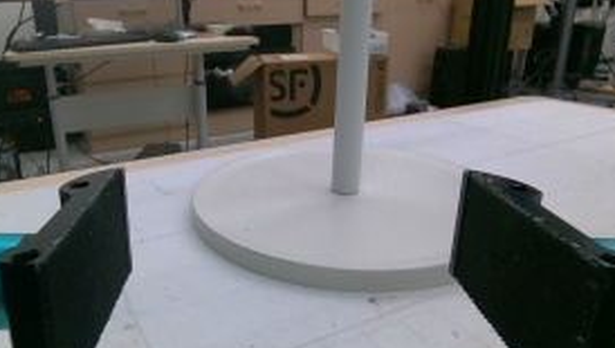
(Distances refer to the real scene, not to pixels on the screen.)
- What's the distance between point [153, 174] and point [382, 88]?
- about 176.1 centimetres
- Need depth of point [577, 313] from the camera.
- about 7.4 centimetres
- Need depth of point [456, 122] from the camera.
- about 56.8 centimetres
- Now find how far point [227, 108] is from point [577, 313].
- about 269.9 centimetres
